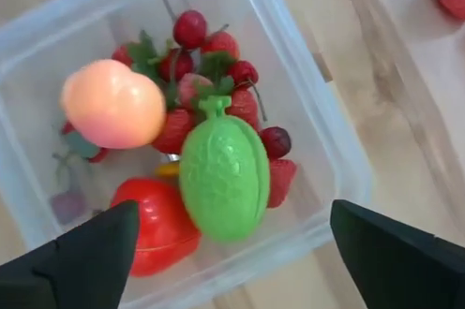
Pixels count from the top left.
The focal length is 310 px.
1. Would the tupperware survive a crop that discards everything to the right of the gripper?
yes
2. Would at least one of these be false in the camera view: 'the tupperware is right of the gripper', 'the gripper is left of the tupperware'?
yes
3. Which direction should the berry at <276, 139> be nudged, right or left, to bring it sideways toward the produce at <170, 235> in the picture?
left
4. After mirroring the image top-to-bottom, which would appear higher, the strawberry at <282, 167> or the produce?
the produce
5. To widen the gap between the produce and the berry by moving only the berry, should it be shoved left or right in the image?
right
